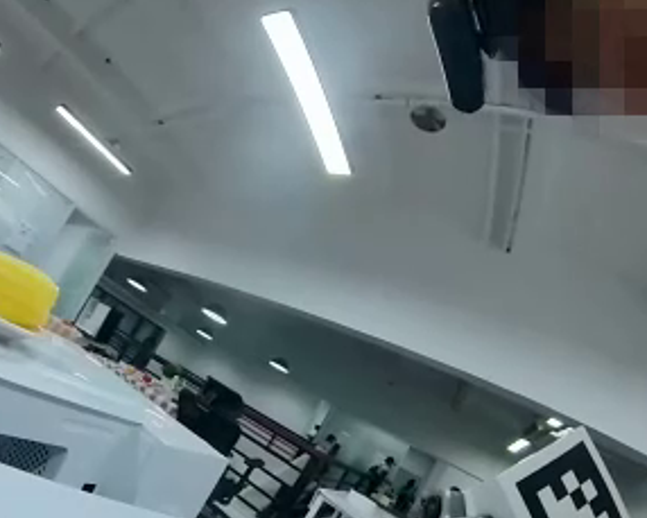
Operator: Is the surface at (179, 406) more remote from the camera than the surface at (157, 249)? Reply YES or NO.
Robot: NO
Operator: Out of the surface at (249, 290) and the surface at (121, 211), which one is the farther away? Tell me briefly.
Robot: The surface at (121, 211) is further away.
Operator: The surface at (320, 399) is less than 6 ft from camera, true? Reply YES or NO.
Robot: NO
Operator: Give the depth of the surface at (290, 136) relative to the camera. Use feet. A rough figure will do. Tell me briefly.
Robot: Looks like 12 ft.
